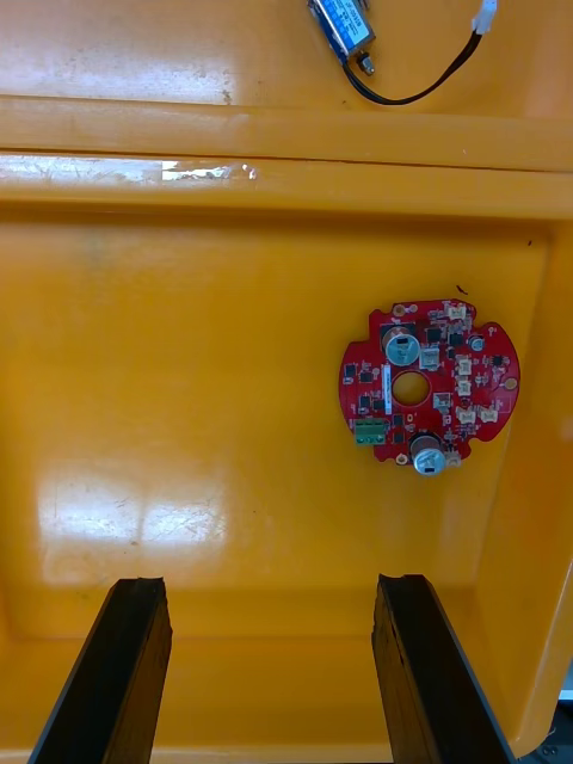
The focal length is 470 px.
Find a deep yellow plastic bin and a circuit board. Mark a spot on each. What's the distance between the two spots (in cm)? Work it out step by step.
Deep yellow plastic bin: at (188, 251), depth ≈ 22.5 cm
Circuit board: at (470, 380), depth ≈ 23.6 cm
Difference in the image plane ≈ 15.4 cm
Depth difference = 23.6 − 22.5 = 1.1 cm
Straight-line distance = √(difference in the image plane² + depth difference²) = √(15.4² + 1.1²) = 15.4 cm
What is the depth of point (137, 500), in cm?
27.2
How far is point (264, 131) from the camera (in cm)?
15.1
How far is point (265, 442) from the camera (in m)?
0.261
